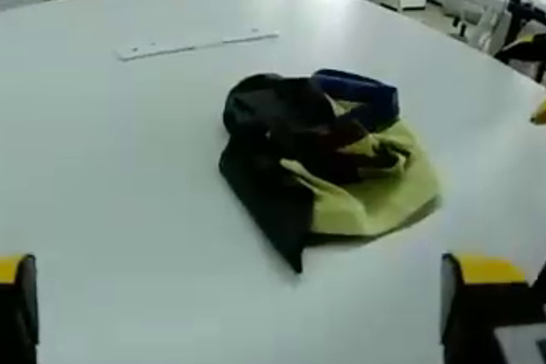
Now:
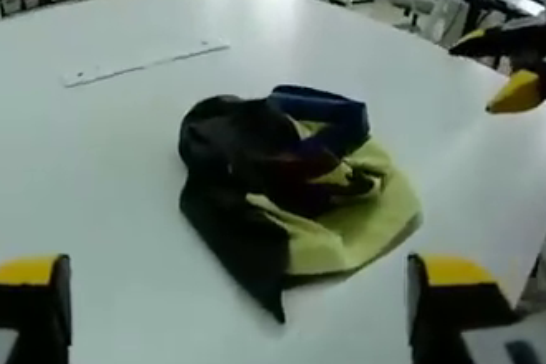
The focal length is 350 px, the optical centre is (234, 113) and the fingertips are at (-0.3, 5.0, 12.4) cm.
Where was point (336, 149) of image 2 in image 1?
[366, 123]
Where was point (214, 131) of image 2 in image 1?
[257, 102]
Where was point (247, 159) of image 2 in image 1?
[286, 129]
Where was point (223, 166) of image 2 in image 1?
[263, 133]
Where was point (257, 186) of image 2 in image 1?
[291, 151]
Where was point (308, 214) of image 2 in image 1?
[335, 181]
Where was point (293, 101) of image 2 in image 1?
[331, 82]
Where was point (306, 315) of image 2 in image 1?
[325, 272]
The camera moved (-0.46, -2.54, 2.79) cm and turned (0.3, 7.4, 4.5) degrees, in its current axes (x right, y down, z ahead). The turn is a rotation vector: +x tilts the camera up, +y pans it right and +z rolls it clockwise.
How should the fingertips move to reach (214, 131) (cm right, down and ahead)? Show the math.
Same point in image 1: (257, 102)
Lens distortion: small
Corrected for the turn = (257, 102) rotated by (-0.3, -7.4, -4.5) degrees = (211, 104)
Shift in y = 104 - 131 = -27 px
Pixels from centre = 104 - 113 = -9 px
Depth = (focal length · move down - pixels from centre · move ahead) / shift = (350 · (-2.54) - (-9) · 2.79) / (-27) = (-889 - (-25.11)) / (-27) = -863.89 / (-27) = 32.0 cm
Right of the camera = (x - centre x) · depth / focal length = (214 - 234) · 32.0 / 350 = -1.8 cm
Down from the camera = (y - centre y) · depth / focal length = (131 - 113) · 32.0 / 350 = 1.6 cm
From the fingertips = (right, down, depth) - fingertips = (-1.8, 1.6, 32.0) - (-0.3, 5.0, 12.4) = (-1.5, -3.4, 19.6) cm
Between the fingers? no
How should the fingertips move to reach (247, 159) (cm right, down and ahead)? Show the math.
Same point in image 1: (286, 129)
Lens distortion: small
Corrected for the turn = (286, 129) rotated by (-0.3, -7.4, -4.5) degrees = (242, 128)
Shift in y = 128 - 159 = -31 px
Pixels from centre = 128 - 113 = 15 px
Depth = (focal length · move down - pixels from centre · move ahead) / shift = (350 · (-2.54) - 15 · 2.79) / (-31) = (-889 - 41.85) / (-31) = -930.85 / (-31) = 30.0 cm
Right of the camera = (x - centre x) · depth / focal length = (247 - 234) · 30.0 / 350 = 1.1 cm
Down from the camera = (y - centre y) · depth / focal length = (159 - 113) · 30.0 / 350 = 3.9 cm
From the fingertips = (right, down, depth) - fingertips = (1.1, 3.9, 30.0) - (-0.3, 5.0, 12.4) = (1.4, -1.1, 17.6) cm
Between the fingers? no
